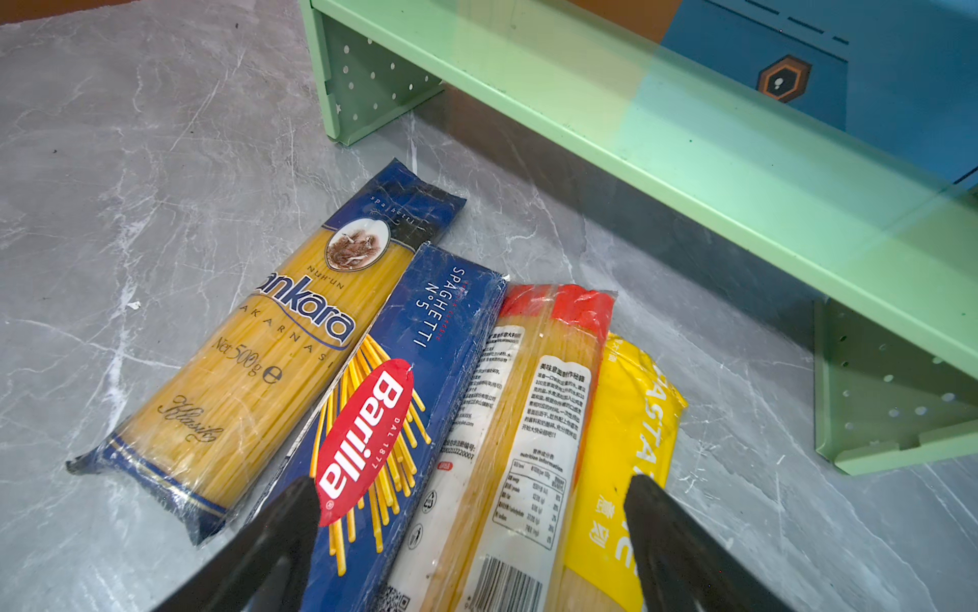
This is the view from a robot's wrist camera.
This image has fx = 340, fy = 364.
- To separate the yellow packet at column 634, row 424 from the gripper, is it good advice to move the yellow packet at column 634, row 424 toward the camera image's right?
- Yes.
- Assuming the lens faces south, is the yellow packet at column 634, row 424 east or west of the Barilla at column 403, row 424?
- West.
